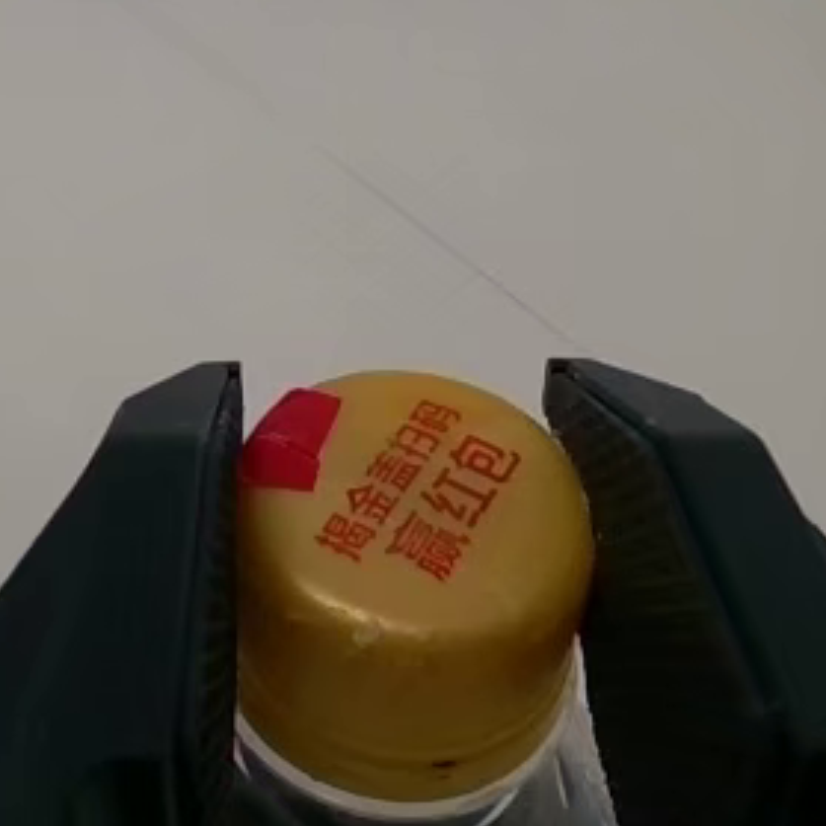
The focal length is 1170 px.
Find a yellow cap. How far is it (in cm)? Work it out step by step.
Location: (413, 510)
Opposite edges: (414, 374), (414, 800)
Span in the image = 800 − 374 = 426 px
True span ≈ 3.2 cm
Depth = focal length × true span / span in the image = 1170 × 3.2 / 426 = 8.8 cm
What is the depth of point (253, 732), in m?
0.08
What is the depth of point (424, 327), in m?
0.38
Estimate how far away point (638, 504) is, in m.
0.08
